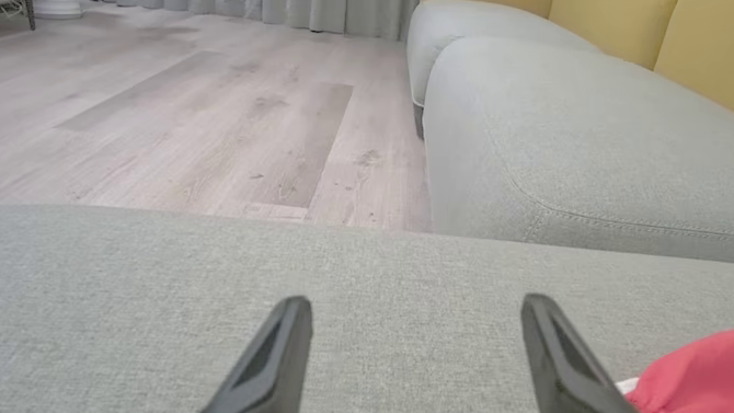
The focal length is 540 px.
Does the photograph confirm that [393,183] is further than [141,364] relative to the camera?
Yes

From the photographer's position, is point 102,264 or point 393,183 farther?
point 393,183

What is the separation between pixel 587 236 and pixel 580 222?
0.015 metres

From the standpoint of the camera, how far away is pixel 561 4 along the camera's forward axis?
240.0cm

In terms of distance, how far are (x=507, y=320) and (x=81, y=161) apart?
130.9 centimetres

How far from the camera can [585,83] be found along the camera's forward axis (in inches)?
37.18

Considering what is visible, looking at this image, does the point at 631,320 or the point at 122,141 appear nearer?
the point at 631,320

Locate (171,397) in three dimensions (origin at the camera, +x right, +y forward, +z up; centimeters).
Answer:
(-7.3, 19.9, -7.2)

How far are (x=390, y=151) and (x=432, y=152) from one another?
46.2 centimetres

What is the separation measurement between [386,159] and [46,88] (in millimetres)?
1142

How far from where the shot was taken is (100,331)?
0.235 metres

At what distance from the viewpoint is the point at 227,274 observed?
28.5 centimetres

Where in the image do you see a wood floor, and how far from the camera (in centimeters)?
(42, 103), 168.9 centimeters

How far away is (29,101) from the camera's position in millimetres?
1694

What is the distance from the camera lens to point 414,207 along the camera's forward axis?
1.270m

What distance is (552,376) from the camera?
0.083m

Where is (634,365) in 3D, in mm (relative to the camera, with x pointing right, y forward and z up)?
(122, 228, -72)

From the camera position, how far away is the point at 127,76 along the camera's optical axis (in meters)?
2.053
